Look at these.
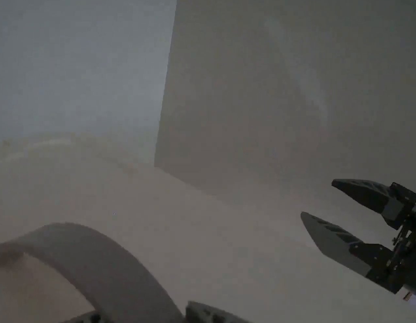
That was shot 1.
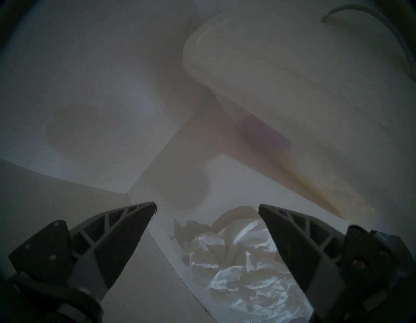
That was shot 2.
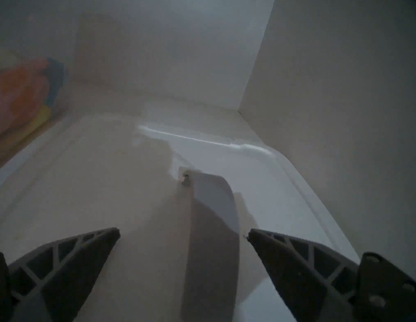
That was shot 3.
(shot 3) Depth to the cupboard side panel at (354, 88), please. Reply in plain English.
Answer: From where the picture was taken, the cupboard side panel at (354, 88) is about 209 mm away.
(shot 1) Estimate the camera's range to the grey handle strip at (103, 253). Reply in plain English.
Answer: The grey handle strip at (103, 253) is at a depth of 112 mm.
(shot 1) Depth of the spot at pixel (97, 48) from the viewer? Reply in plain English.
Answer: The estimated depth of the spot at pixel (97, 48) from the camera is 459 mm.
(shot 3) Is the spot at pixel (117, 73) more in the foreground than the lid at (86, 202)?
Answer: Nope
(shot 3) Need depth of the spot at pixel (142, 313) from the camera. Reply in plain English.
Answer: Relative to the camera, the spot at pixel (142, 313) sits at a depth of 86 mm.
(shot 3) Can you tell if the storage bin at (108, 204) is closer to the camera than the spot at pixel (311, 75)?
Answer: Yep
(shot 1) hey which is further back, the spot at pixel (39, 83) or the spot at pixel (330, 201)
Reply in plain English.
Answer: Between the spot at pixel (39, 83) and the spot at pixel (330, 201), the greater distance from the camera belongs to the spot at pixel (330, 201).
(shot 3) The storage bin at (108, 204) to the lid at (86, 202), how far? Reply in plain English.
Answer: The distance of the storage bin at (108, 204) from the lid at (86, 202) is about 16 mm.
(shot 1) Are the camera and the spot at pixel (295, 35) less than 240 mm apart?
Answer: Nope
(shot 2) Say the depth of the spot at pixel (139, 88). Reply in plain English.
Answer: The distance from the camera to the spot at pixel (139, 88) is 330 mm.
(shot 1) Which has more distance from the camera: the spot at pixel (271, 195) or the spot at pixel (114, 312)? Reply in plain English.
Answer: For the spot at pixel (114, 312) versus the spot at pixel (271, 195), the deeper object is the spot at pixel (271, 195).
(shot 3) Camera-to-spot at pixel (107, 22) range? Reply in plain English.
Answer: In camera coordinates, the spot at pixel (107, 22) has a depth of 395 mm.
